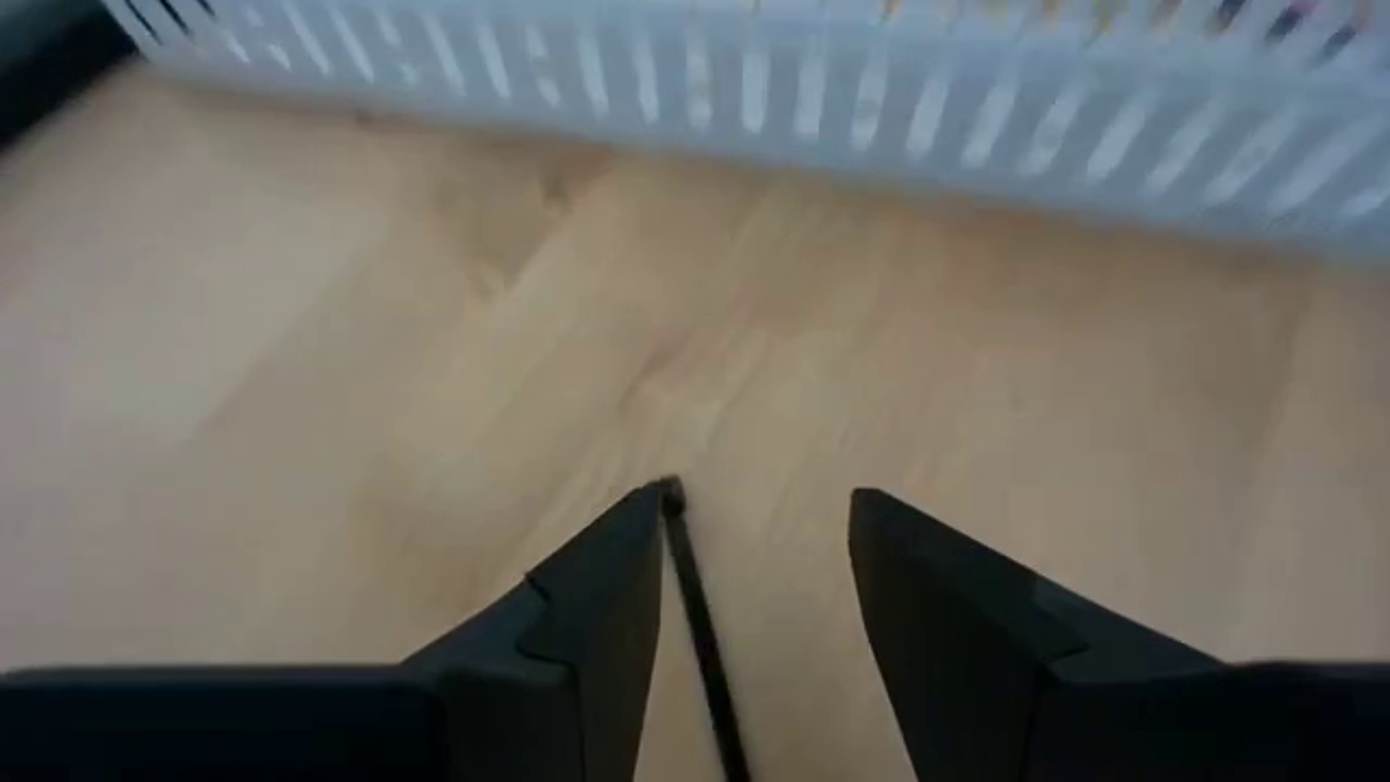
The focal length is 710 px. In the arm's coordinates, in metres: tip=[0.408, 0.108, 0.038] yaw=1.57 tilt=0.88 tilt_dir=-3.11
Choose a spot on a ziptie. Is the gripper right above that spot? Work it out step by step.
Ziptie: at (693, 598)
Where the gripper would land: (755, 587)
Offset right in the image ~ -0.013 m
Offset up in the image ~ -0.002 m
Image right, in the arm's axes = (cos(yaw), sin(yaw)) = (cos(1.57), sin(1.57)) = (0.001, 1.000)
Image up, in the arm's axes = (-sin(yaw), cos(yaw)) = (-1.000, 0.001)
Move = offset right * image right + offset up * image up = -0.013 * (0.001, 1.000) + (-0.002) * (-1.000, 0.001) = (0.002, -0.013) m
New position = tip + move = (0.408, 0.108) + (0.002, -0.013) = (0.410, 0.095) m
Length of the move = sqrt(0.002**2 + (-0.013)**2) = 0.013 m
Lined up (within 0.02 m)? 0.013 < 0.02, so yes
